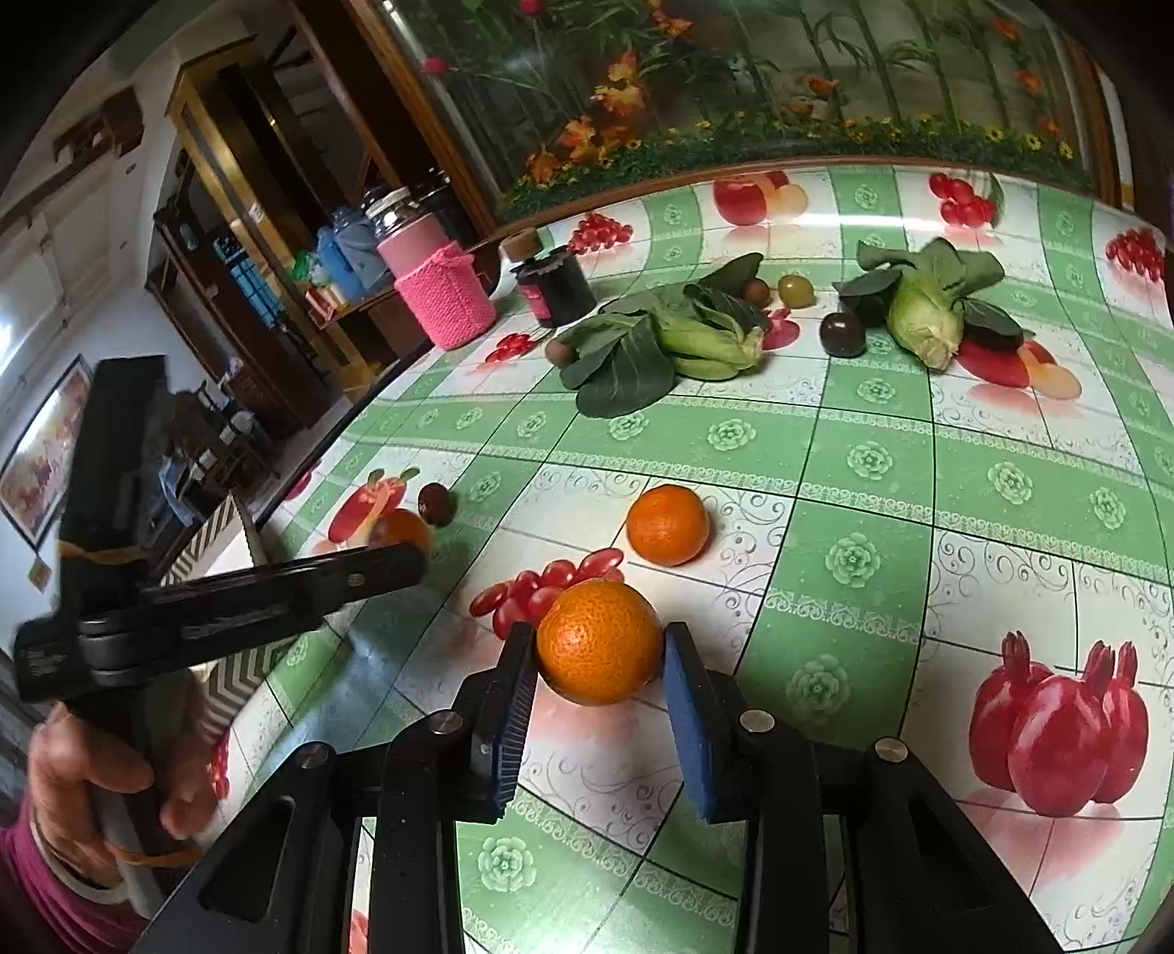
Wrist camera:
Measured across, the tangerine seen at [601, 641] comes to 1.3 inches.
